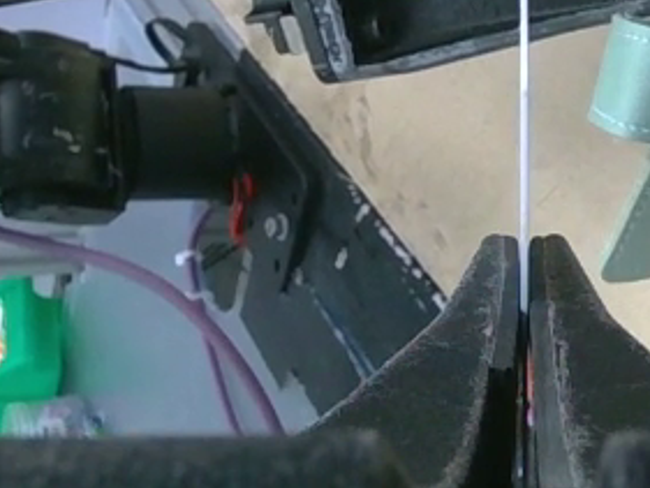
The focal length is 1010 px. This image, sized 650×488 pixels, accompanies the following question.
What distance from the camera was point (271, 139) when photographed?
1.755ft

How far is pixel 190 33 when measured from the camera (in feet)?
2.128

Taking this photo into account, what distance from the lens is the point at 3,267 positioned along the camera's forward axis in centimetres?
90.5

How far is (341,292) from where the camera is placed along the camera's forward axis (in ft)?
1.605

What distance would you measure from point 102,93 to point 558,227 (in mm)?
266

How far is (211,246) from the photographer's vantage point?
0.620 meters

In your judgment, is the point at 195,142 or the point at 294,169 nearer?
the point at 294,169

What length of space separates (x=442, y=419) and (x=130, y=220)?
70.3 cm

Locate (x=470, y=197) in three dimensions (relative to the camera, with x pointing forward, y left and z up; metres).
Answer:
(0.393, -0.058, 0.018)

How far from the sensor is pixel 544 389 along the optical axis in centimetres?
8.9

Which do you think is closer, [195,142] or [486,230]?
[486,230]

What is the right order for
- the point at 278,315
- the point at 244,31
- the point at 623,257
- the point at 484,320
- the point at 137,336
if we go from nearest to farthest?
the point at 484,320, the point at 623,257, the point at 278,315, the point at 244,31, the point at 137,336

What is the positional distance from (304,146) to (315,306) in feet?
0.265

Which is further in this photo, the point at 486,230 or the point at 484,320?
the point at 486,230

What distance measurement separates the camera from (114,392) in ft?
2.746

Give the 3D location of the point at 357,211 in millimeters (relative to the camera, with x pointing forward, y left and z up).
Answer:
(475, -16, 16)

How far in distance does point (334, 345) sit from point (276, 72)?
16.0 centimetres

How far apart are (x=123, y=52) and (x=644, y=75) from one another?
0.643 metres

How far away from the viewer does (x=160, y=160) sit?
54.3cm

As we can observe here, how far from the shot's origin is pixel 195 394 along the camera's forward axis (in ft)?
2.199

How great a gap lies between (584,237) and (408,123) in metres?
0.123

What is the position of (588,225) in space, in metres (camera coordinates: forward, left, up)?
(0.330, -0.089, 0.006)

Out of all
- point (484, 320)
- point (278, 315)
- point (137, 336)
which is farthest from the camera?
point (137, 336)
